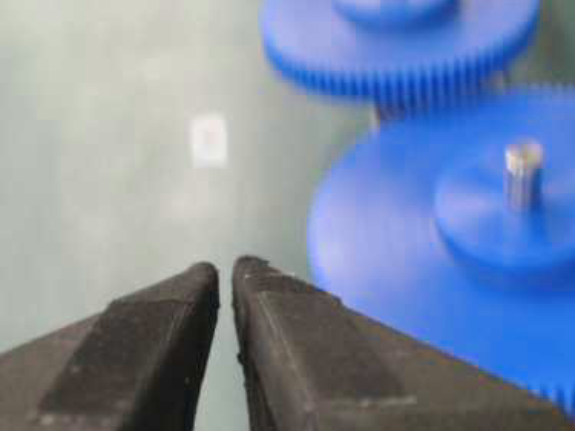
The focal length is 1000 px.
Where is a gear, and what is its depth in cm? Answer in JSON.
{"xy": [402, 26], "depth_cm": 41.8}
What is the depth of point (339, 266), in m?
0.351
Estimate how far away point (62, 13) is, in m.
0.612
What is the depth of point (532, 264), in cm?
32.5
